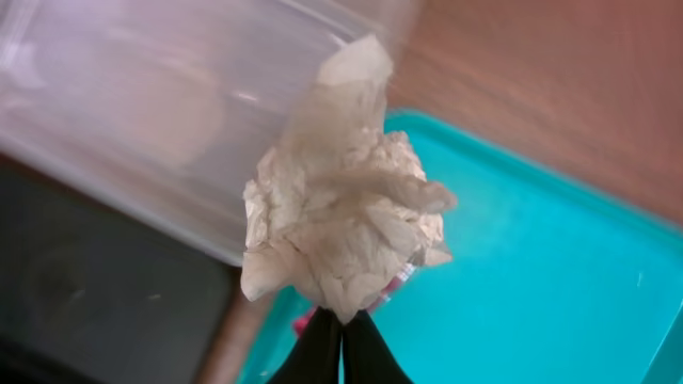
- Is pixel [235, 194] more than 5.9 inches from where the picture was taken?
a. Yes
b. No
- a
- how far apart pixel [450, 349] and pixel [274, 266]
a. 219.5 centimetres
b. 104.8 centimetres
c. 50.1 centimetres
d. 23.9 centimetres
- d
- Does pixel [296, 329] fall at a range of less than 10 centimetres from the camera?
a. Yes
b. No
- b
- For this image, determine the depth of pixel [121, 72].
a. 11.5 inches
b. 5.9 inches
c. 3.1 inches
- a
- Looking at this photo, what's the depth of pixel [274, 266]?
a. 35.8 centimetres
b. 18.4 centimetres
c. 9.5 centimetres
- c
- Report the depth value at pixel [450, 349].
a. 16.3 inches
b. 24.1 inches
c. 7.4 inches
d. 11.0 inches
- d
